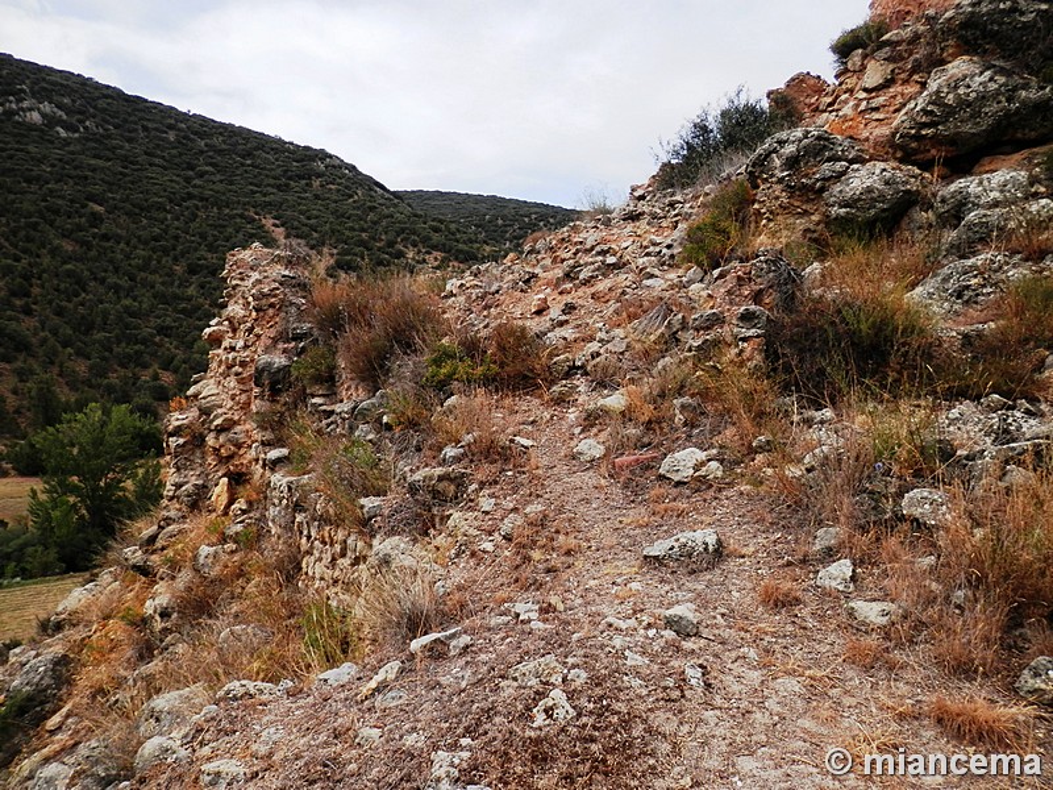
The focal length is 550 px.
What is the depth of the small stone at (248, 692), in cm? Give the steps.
Edge pixels: (215, 696), (279, 687)
Real span ~ 35.8 cm
Span in the image = sqrt((279 - 215)**2 + (696 - 687)**2) = 65 px
Depth = focal length * real span / span in the image = 550 * 35.8 / 65 = 302.9 cm
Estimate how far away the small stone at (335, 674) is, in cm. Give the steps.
Edge pixels: (318, 683), (358, 667)
Real span ~ 23.0 cm
Span in the image = sqrt((358 - 318)**2 + (683 - 667)**2) = 43 px
Depth = focal length * real span / span in the image = 550 * 23.0 / 43 = 294.2 cm
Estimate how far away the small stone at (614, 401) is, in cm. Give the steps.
Edge pixels: (598, 410), (626, 395)
Real span ~ 28.9 cm
Span in the image = sqrt((626 - 598)**2 + (410 - 395)**2) = 32 px
Depth = focal length * real span / span in the image = 550 * 28.9 / 32 = 496.7 cm
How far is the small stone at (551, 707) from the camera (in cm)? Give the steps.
Edge pixels: (531, 713), (576, 713)
Real span ~ 17.8 cm
Span in the image = 576 - 531 = 45 px
Depth = focal length * real span / span in the image = 550 * 17.8 / 45 = 217.6 cm
